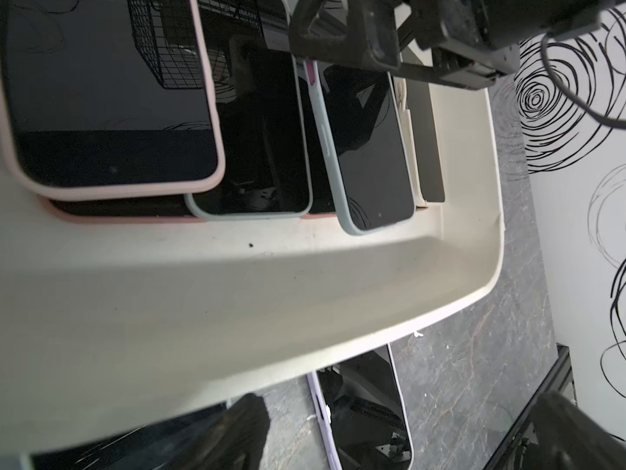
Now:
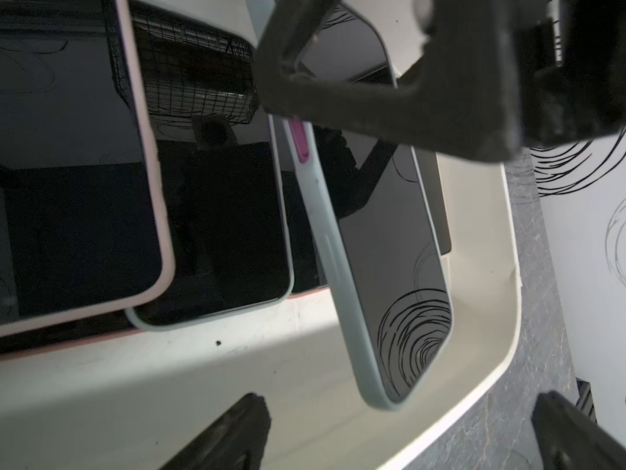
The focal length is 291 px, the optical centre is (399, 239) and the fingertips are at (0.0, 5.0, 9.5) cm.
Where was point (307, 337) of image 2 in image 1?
[320, 255]
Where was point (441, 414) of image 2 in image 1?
[425, 312]
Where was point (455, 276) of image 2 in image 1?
[447, 224]
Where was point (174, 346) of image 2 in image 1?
[218, 241]
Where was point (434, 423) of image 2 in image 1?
[418, 316]
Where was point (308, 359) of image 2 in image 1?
[321, 273]
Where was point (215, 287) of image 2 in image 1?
[252, 193]
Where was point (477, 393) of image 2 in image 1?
[457, 304]
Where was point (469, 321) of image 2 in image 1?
[455, 257]
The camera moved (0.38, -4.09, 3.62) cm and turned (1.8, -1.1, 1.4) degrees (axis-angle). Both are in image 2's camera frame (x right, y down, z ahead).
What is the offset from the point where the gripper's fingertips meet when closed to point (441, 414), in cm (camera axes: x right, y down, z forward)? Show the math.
Match in image 1: (425, 312)
Lens distortion: small
Corrected for the turn = (425, 312) rotated by (-1.8, 1.1, -1.4) degrees = (433, 321)
Parallax in y = 321 - 414 = -93 px
Pixels from centre = 321 - 239 = 82 px
Depth = (focal length · move down - pixels from centre · move ahead) / parallax = (291 · (-4.09) - 82 · 3.62) / (-93) = (-1190.19 - 296.84) / (-93) = -1487.03 / (-93) = 16.0 cm
Right of the camera ≈ 2.3 cm
Down from the camera ≈ 9.0 cm
From the fingertips = (right, down, depth) - fingertips = (2.3, 9.0, 16.0) - (0.0, 5.0, 9.5) = (2.3, 4.0, 6.5) cm
Would closing now pinch that exact spot? no
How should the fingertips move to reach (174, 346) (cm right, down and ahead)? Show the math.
Match in image 1: (218, 241)
Lens distortion: small, but non-square pixels can throw off triangulation
Estimated depth ≈ 14.7 cm
Right of the camera ≈ -11.4 cm
Down from the camera ≈ 5.0 cm
From the fingertips = (right, down, depth) - fingertips = (-11.4, 5.0, 14.7) - (0.0, 5.0, 9.5) = (-11.4, 0.0, 5.2) cm
Would closing now pinch that exact spot? no
